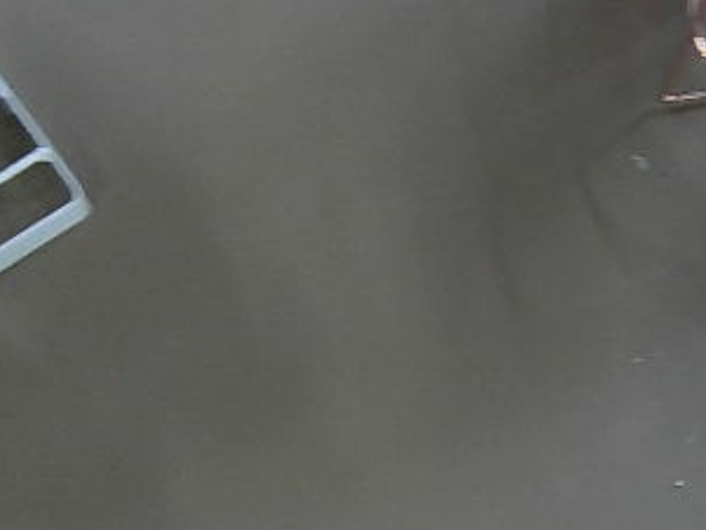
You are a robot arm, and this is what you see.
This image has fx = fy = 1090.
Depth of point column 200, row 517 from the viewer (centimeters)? 40.7
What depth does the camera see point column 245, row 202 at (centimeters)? 45.0
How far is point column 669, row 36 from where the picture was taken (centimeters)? 47.3
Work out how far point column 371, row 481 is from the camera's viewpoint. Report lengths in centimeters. 40.9
